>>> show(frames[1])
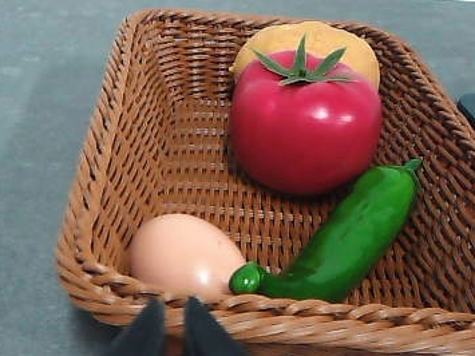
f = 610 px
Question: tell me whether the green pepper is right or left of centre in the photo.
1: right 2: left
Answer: 1: right

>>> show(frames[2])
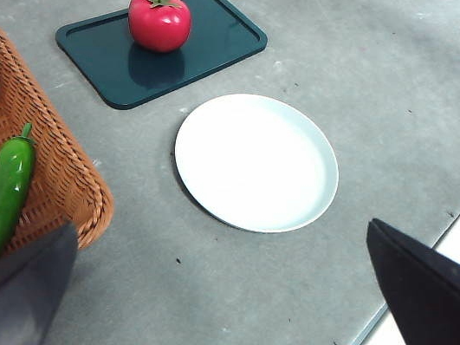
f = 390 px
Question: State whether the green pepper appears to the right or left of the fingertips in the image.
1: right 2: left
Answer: 2: left

